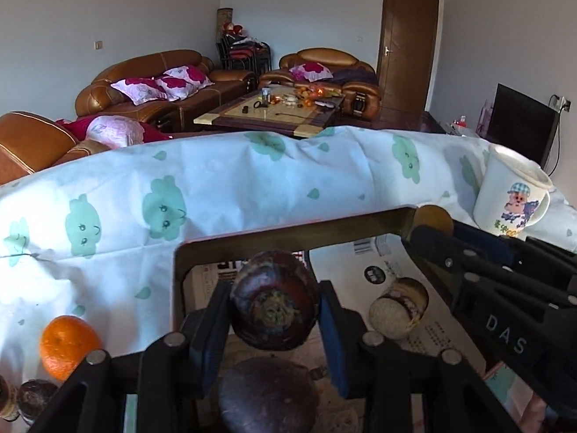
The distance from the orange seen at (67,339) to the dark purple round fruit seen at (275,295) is 13.7 cm.
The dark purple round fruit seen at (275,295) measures 3.5 cm across.
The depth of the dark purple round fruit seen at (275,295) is 10.1 cm.
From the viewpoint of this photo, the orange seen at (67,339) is 11.8 cm away.
